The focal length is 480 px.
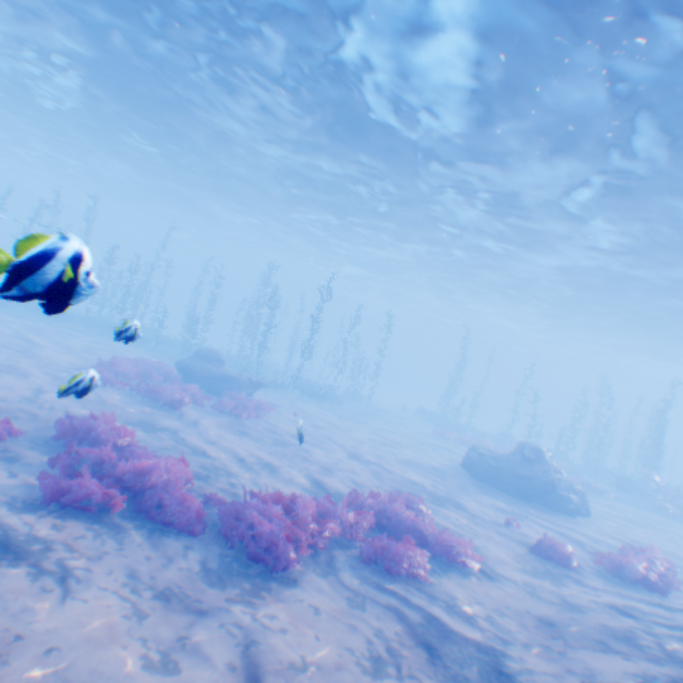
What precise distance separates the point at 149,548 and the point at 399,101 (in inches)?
630

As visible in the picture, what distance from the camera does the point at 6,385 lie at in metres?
12.8

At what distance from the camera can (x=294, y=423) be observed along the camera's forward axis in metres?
20.4

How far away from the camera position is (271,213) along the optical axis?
3966cm

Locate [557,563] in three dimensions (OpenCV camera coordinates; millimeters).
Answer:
(5401, 5496, 12255)

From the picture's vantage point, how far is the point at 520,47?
12453 mm

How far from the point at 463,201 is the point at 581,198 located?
5.95 m

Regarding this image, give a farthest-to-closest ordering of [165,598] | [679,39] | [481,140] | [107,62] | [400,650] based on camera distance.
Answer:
[107,62]
[481,140]
[679,39]
[400,650]
[165,598]

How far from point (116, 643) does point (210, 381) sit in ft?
56.2

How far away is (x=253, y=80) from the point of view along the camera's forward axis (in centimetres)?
1850

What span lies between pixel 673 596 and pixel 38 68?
33.1m

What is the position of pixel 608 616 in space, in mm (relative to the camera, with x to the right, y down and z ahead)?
(4808, 4901, 8882)

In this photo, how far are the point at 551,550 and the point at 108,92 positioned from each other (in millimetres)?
27902

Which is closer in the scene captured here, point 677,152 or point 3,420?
point 3,420

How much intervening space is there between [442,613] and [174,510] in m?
4.62

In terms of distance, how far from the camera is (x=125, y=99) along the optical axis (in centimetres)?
2459

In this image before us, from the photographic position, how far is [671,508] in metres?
27.4

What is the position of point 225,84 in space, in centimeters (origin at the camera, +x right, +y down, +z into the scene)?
(-487, -1085, 1959)

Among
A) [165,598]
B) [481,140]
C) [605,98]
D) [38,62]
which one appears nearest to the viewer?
[165,598]

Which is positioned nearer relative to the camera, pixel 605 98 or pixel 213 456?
pixel 213 456

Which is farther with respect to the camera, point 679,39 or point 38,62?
point 38,62

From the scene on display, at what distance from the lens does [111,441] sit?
925 cm

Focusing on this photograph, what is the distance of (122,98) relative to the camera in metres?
24.5
